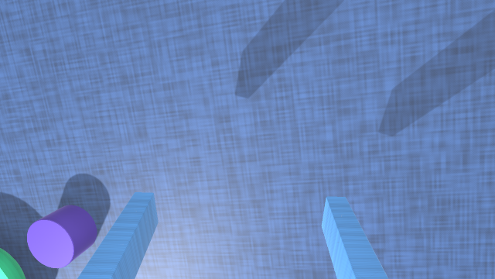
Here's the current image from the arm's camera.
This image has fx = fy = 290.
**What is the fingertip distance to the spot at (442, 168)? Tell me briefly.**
roughly 0.110 meters

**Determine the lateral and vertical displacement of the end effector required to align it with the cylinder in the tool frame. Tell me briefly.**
Slide 0.112 meters left and 0.046 meters down.

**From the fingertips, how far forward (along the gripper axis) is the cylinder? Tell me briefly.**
Still 0.029 meters.

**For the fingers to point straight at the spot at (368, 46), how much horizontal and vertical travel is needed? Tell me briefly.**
Adjust 0.064 meters right and 0.064 meters up.

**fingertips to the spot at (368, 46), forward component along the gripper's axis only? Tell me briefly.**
0.051 meters from the fingertips.

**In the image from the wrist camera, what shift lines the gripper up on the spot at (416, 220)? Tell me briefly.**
I'd say 0.097 meters right and 0.024 meters down.

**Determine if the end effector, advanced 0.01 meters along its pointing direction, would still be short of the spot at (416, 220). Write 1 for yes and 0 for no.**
1

